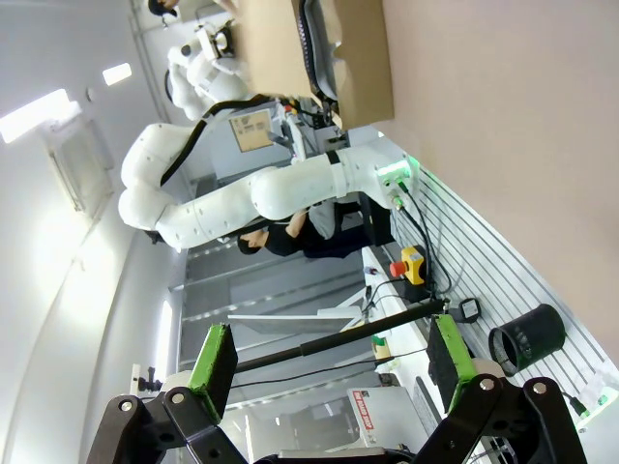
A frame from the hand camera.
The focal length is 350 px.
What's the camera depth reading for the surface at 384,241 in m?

about 2.49 metres

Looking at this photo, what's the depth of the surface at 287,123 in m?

about 2.79 metres

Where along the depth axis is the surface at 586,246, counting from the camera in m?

about 0.20 metres

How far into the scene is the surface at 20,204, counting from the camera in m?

about 1.67 metres

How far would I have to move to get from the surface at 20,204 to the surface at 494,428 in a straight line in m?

about 2.47 metres

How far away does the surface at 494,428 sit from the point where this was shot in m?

about 0.08 metres

